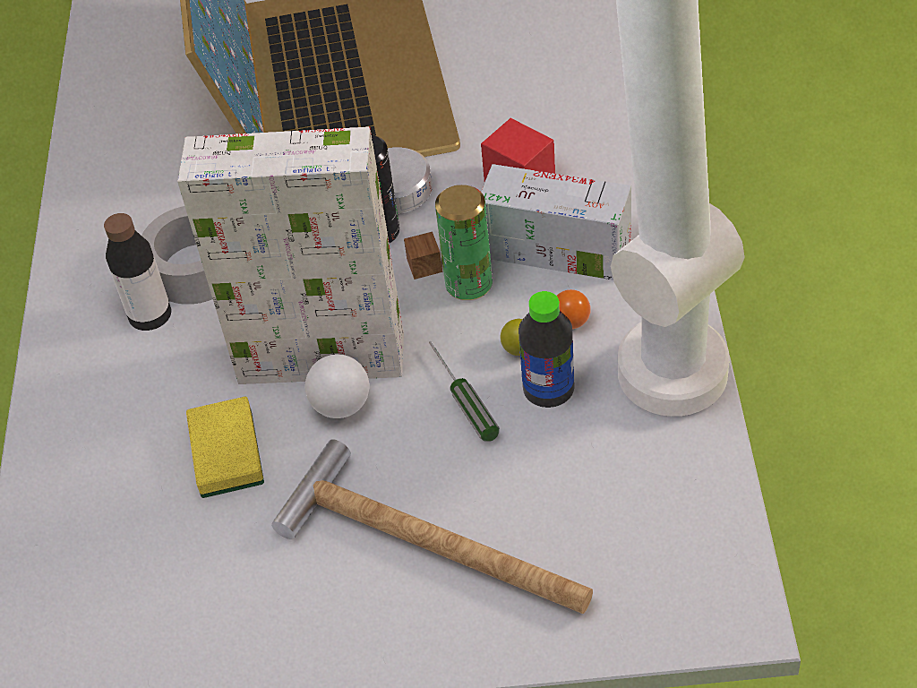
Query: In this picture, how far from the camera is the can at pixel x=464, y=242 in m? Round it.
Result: 1.6 m.
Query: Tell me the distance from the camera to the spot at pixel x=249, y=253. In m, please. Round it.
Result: 1.5 m.
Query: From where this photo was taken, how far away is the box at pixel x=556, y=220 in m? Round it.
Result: 1.7 m.
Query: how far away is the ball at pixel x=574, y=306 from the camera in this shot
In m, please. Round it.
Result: 1.7 m.
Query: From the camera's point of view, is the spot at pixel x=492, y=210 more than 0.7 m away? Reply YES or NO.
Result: YES.
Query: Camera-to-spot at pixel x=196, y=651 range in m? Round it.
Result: 1.5 m.
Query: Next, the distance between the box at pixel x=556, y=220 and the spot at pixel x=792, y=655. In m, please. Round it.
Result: 0.5 m.
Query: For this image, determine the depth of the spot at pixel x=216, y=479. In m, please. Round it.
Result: 1.6 m.
